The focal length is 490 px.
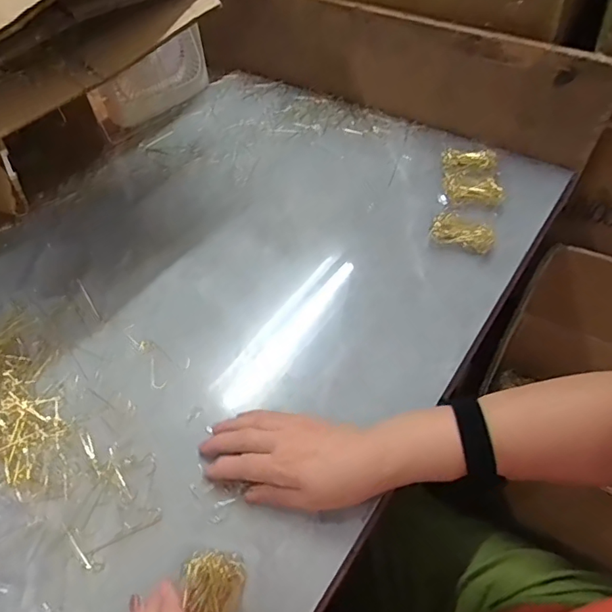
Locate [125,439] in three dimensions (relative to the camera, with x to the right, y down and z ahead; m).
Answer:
(-0.169, 0.125, 0.450)

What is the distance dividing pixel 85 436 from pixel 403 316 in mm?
340

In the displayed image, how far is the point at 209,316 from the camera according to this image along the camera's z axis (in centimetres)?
53.9

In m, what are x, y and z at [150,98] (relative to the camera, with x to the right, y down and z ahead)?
(-0.270, -0.358, 0.843)

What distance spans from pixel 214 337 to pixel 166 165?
0.347m

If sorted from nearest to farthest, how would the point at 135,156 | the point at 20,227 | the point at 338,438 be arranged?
the point at 338,438 < the point at 20,227 < the point at 135,156

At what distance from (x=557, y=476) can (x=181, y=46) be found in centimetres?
85.4

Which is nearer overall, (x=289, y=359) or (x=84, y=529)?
(x=84, y=529)

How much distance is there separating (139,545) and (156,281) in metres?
0.295

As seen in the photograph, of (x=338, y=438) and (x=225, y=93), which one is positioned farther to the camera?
(x=225, y=93)

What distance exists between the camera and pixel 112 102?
829 mm

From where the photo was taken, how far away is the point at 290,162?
74.1 centimetres

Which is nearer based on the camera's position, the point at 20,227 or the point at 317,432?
the point at 317,432

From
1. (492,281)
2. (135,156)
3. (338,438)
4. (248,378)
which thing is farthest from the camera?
(135,156)

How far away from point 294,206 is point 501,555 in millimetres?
488

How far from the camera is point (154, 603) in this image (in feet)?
1.074

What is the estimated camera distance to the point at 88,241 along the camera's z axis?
646mm

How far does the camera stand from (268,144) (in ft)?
2.531

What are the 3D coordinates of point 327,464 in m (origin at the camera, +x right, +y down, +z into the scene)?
(0.016, 0.125, 0.386)

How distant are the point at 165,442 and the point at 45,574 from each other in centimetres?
13.5

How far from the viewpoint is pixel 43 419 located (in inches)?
18.21

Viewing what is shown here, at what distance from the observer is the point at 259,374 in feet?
1.615

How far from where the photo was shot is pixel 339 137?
77.5cm
